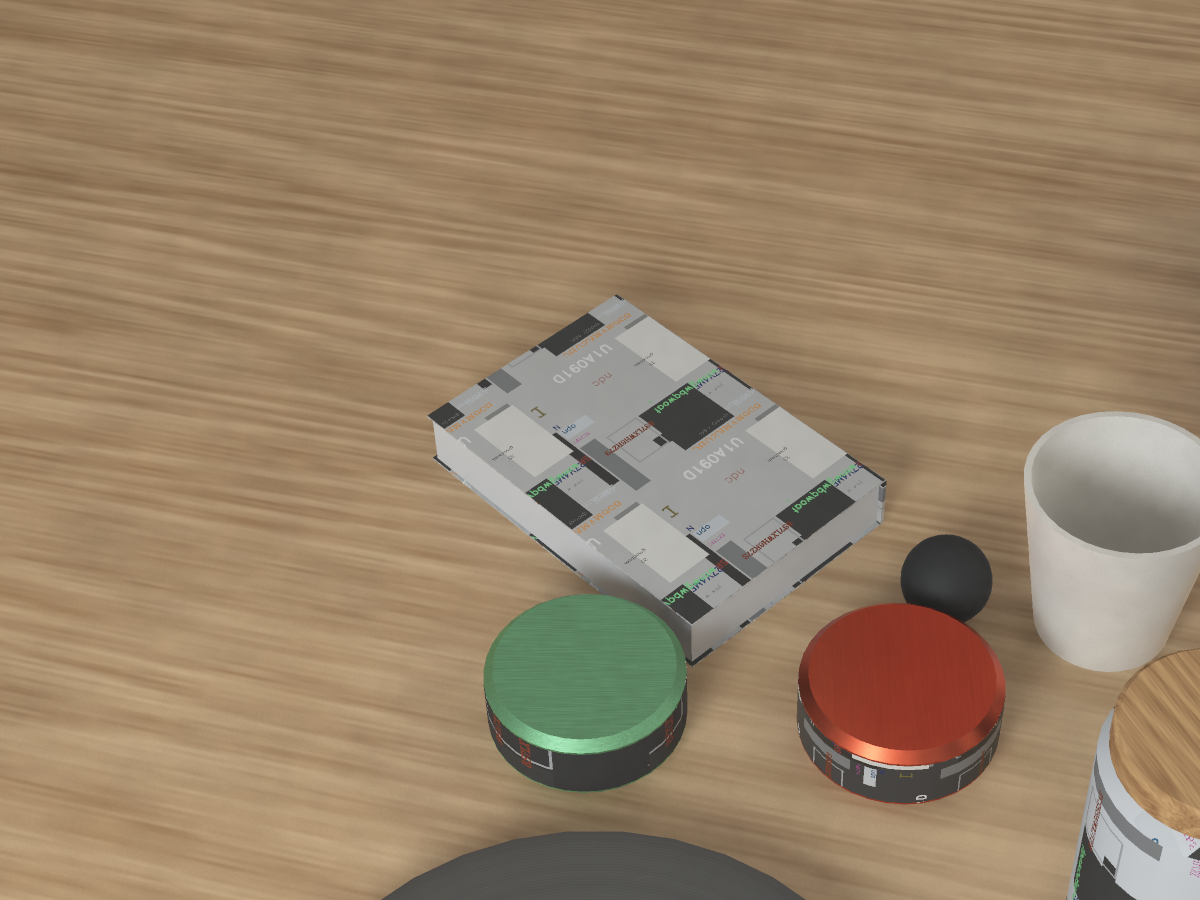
> camera to the can at (900, 703) distance pls
a. 57.3cm
b. 89.3cm
b
> does the camera sit more than 220cm from the point at (109, 381)
a. Yes
b. No
b
> does the cup at (1119, 508) sit further than 48cm away from the lens
a. No
b. Yes
b
